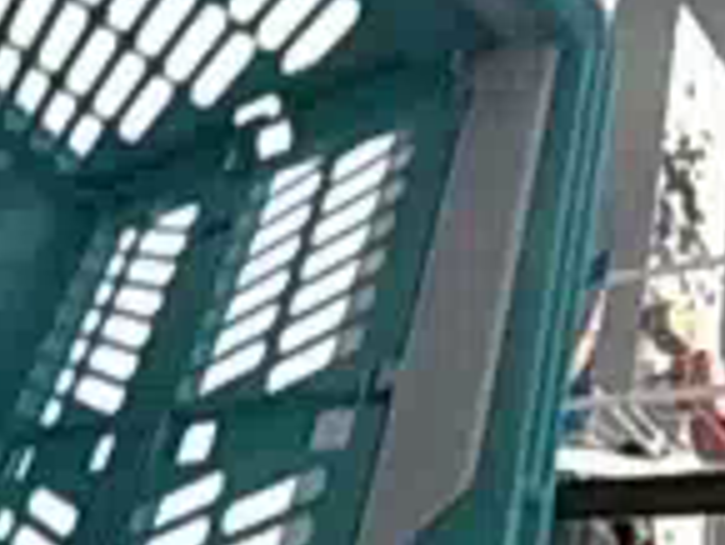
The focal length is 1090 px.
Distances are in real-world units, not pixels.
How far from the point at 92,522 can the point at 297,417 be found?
82 mm

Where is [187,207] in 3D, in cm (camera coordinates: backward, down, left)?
(-41.5, -2.5, 6.8)

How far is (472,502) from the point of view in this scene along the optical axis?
0.242 metres

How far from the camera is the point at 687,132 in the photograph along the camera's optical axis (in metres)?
3.221

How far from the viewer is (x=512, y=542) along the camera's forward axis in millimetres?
233

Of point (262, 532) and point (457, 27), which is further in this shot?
point (457, 27)

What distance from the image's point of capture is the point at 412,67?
1.149 ft

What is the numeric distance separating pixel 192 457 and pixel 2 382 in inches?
4.78

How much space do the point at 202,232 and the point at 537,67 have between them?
138 mm

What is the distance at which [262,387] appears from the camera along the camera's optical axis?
313 millimetres

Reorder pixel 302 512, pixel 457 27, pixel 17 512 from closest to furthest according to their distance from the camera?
pixel 302 512 < pixel 457 27 < pixel 17 512

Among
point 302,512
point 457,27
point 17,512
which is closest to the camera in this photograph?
point 302,512

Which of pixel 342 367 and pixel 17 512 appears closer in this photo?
pixel 342 367

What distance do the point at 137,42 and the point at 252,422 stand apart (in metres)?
0.144

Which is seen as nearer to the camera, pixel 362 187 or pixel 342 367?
pixel 342 367

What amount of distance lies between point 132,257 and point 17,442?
0.082 m

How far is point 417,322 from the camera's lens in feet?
0.931

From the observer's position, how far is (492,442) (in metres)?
0.248

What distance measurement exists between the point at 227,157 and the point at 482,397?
0.599 feet

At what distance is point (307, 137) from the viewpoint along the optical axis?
37.5 cm

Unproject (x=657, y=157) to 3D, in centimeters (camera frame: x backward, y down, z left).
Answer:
(-301.7, -31.4, -79.2)

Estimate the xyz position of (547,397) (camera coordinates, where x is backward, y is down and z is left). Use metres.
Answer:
(-0.256, 0.029, -0.042)

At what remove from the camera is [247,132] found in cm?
40.1
